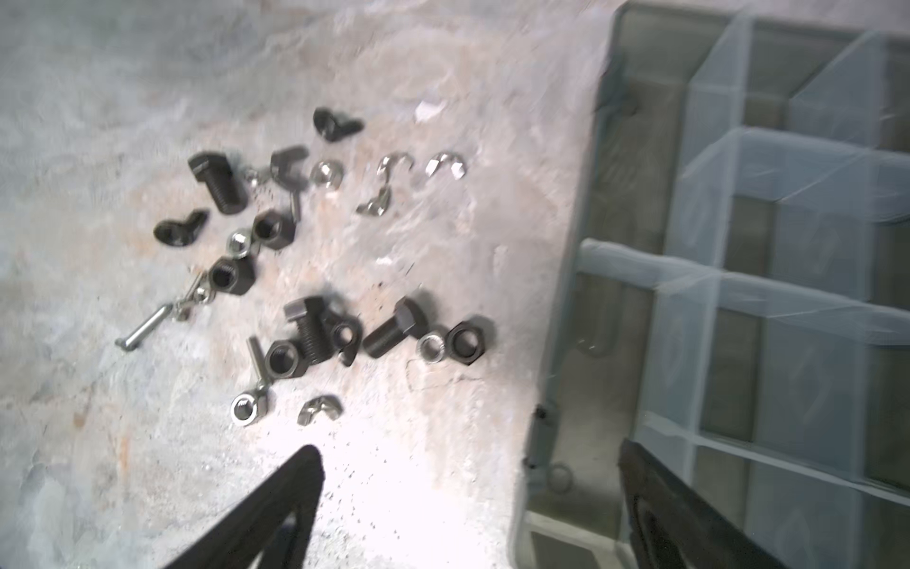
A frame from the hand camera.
Would you disagree or agree that, from the camera's view, the black hex nut at 232,273 is not on the gripper's left? Disagree
Viewing the camera frame through a mirror by mistake, on which side of the gripper would the black hex nut at 232,273 seem to be, right or left? Right
In OpenGL-style texture coordinates with v = 0 at the bottom of the image, which has the smaller v, the black hex nut at 232,273 or the black bolt at 210,167? The black hex nut
The black bolt at 210,167 would linger in the frame longest under a pan in which direction, left or right? Left
Which side edge, left or right, could the black bolt at 210,167 reach with the shorter sideways trip? Left
With y pointing up, when moving the mouse from the black hex nut at 232,273 to the black bolt at 210,167, is the vertical offset positive or negative? Positive
